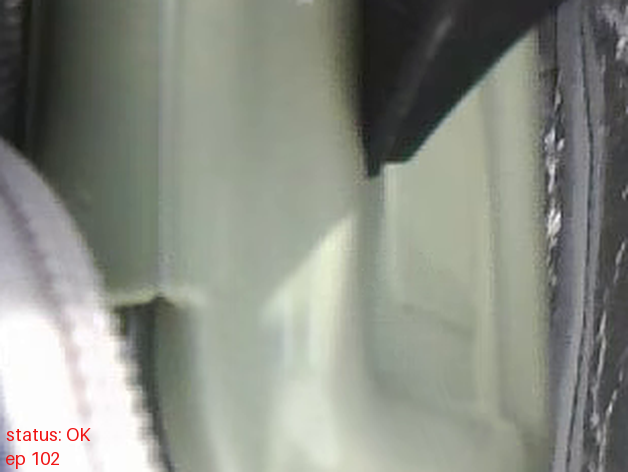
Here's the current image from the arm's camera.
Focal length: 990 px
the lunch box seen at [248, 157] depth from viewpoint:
9.9 cm
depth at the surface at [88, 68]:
9.7 cm
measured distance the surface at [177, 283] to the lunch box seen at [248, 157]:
1.6 cm
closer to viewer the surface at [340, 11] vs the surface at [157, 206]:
The surface at [157, 206]
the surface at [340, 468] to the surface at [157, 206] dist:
3.5 cm
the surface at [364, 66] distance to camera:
10.9 cm
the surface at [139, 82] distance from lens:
9.5 cm
